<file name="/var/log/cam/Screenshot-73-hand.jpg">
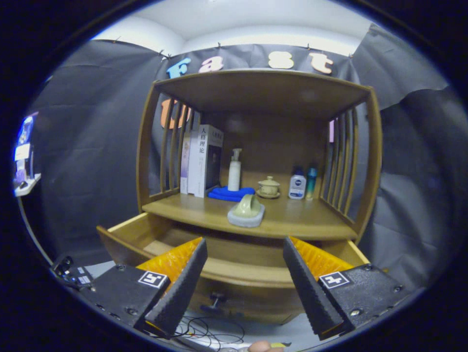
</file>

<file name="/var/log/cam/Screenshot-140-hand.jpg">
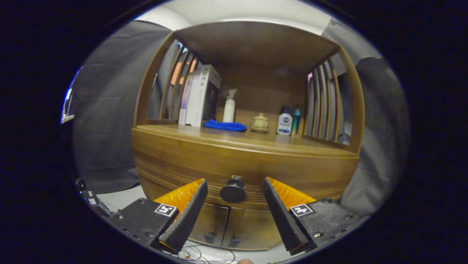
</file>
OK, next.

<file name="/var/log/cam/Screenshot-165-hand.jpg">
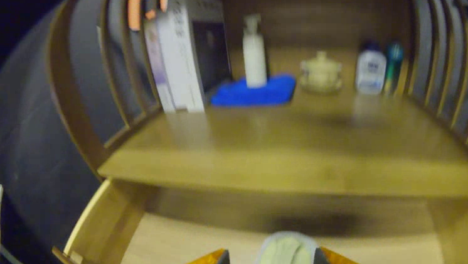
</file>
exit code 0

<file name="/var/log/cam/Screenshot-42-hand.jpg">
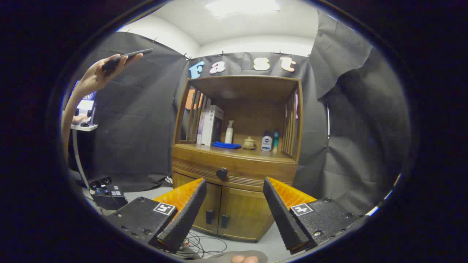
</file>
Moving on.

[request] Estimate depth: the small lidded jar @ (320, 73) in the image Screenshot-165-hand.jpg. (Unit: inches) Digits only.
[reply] 13.5
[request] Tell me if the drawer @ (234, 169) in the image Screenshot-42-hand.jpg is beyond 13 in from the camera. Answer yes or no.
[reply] Yes.
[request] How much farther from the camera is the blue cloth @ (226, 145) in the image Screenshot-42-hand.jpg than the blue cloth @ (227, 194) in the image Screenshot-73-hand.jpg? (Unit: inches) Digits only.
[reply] 5.9
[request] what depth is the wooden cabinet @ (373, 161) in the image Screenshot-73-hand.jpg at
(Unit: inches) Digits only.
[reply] 8.7
